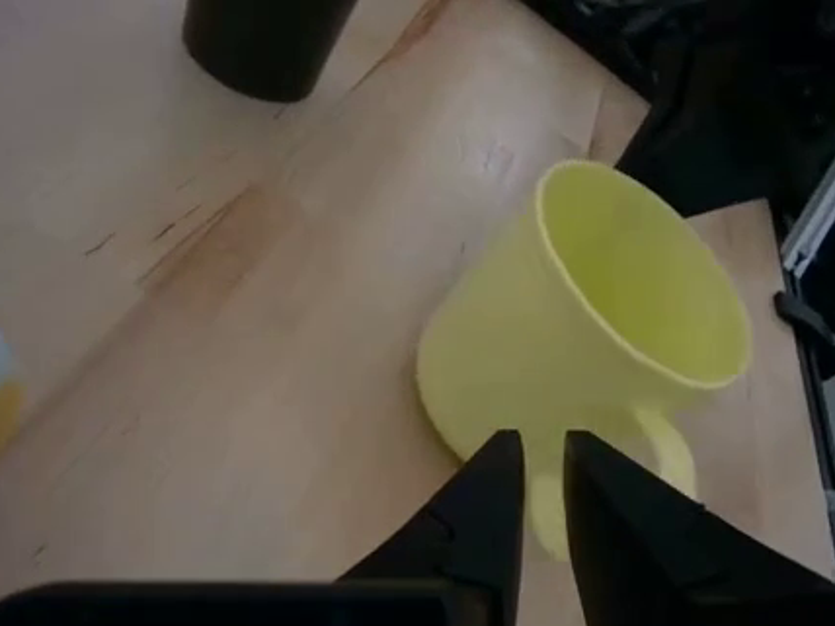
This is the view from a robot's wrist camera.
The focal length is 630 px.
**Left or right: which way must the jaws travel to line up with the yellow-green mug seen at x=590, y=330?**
Right

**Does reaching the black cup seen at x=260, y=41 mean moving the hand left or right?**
Left

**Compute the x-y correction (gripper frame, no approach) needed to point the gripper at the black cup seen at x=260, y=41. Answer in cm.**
Left 10.8 cm and up 9.0 cm

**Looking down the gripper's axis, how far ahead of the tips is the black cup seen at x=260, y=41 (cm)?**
19.5 cm

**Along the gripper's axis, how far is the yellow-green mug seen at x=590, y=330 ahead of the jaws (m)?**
0.066 m

